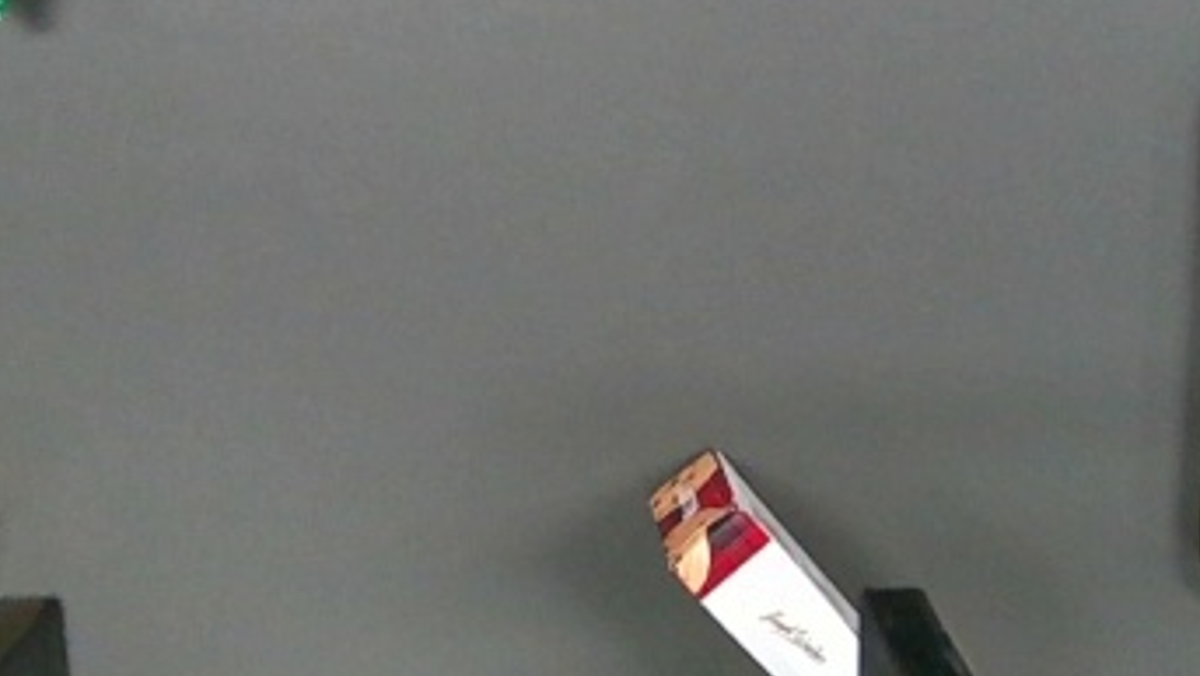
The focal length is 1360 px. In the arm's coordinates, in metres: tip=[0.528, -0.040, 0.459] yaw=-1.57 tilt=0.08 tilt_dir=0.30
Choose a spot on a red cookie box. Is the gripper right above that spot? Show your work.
Red cookie box: pixel (764, 590)
Where the gripper would land: (543, 189)
Gap right in the image ≈ 0.092 m
Gap up in the image ≈ -0.161 m
Image right, in the arm's axes = (cos(yaw), sin(yaw)) = (cos(-1.57), sin(-1.57)) = (0.001, -1.000)
Image up, in the arm's axes = (-sin(yaw), cos(yaw)) = (1.000, 0.001)
Move = gap right × image right + gap up × image up = 0.092 × (0.001, -1.000) + (-0.161) × (1.000, 0.001) = (-0.161, -0.092) m
Goal = tip + move = (0.528, -0.040) + (-0.161, -0.092) = (0.367, -0.132) m
Distance to move = √((-0.161)² + (-0.092)²) = 0.185 m
Lined up (within 0.02 m)? 0.185 ≥ 0.02, so no
